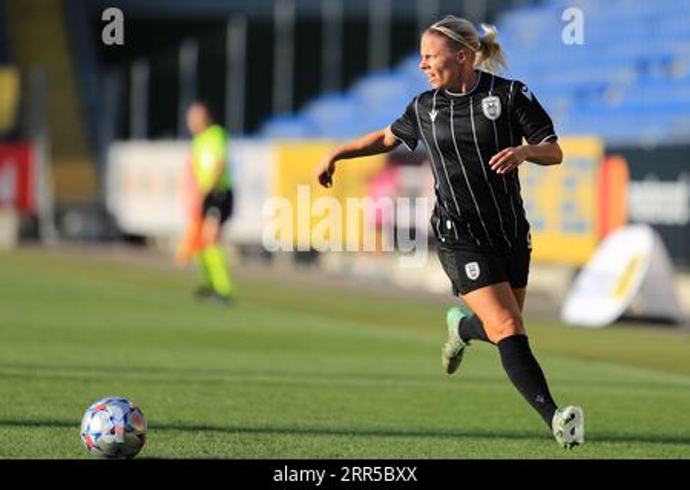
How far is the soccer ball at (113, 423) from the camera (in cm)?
1654.7
